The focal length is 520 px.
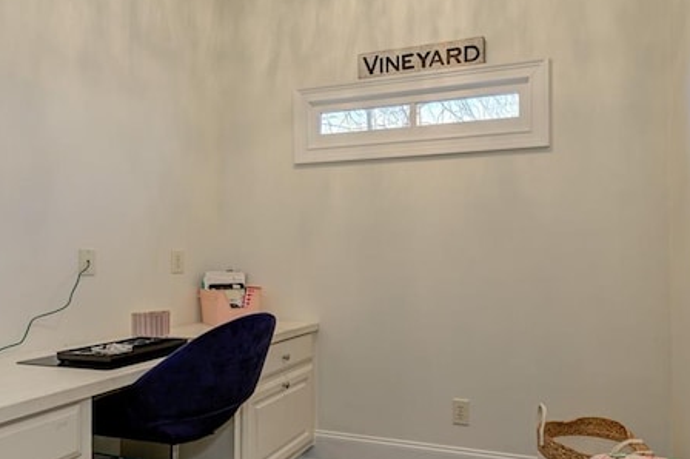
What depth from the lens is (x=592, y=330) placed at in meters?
2.24

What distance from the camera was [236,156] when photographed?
3.05 meters

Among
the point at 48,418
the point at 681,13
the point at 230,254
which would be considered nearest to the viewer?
the point at 48,418

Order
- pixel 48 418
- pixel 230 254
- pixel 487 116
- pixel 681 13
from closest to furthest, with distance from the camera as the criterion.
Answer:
1. pixel 48 418
2. pixel 681 13
3. pixel 487 116
4. pixel 230 254

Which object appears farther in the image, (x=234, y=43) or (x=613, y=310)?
(x=234, y=43)

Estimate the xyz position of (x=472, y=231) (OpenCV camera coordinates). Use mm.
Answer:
(627, 13, 2484)

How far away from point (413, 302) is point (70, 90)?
5.79 ft

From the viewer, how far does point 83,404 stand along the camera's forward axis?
1458 mm

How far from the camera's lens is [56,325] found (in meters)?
2.08

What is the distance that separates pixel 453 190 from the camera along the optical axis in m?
2.53

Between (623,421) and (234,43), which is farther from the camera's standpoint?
(234,43)

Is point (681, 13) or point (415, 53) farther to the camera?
point (415, 53)

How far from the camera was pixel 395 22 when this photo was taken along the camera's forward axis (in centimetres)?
273

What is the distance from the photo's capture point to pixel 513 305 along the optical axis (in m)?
2.39

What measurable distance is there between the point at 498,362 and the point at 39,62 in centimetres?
230

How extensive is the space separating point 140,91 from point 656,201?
242 cm

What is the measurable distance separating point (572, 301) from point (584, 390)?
1.34 feet

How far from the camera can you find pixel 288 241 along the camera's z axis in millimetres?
2884

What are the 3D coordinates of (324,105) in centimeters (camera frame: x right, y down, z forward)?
(-10, -67, 285)

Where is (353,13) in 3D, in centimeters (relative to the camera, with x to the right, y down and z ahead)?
(5, -115, 283)

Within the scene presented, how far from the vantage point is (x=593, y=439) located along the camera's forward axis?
1.99 meters

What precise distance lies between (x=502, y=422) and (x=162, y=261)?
6.04 ft

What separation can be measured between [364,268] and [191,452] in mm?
1164
